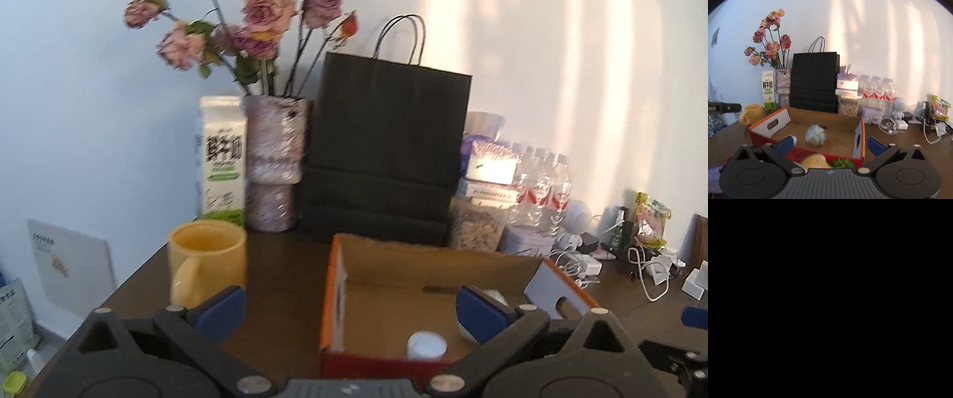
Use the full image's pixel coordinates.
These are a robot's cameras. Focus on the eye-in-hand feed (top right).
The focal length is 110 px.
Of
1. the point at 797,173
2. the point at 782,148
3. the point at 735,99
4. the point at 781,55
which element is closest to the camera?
the point at 797,173

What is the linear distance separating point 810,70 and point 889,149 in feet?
1.833

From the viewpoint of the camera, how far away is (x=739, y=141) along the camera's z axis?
1.035 feet

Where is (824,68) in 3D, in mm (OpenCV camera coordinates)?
(-33, -205, 533)

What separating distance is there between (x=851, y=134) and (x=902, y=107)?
353 millimetres

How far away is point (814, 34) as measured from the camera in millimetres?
587

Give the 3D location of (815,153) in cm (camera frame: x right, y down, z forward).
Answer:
(-3.5, 9.3, 23.0)

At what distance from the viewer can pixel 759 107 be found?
450 mm

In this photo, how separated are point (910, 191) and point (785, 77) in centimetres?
67.7

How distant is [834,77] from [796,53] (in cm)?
25.6

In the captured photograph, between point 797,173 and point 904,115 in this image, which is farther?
point 904,115

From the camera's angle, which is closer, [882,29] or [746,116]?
[746,116]

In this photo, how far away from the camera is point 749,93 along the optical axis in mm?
858

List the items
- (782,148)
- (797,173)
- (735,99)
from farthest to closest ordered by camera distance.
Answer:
(735,99)
(782,148)
(797,173)

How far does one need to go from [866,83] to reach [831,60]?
0.230 meters

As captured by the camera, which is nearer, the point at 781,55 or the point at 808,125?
the point at 808,125

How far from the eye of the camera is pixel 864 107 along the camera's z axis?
569mm

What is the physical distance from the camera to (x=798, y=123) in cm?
49.7

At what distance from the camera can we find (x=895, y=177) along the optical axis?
0.046m

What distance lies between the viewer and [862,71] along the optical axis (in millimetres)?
604

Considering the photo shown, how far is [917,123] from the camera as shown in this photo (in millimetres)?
538

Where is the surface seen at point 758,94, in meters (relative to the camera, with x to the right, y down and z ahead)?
(-0.620, -0.134, 0.830)

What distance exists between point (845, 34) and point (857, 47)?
4.41 inches
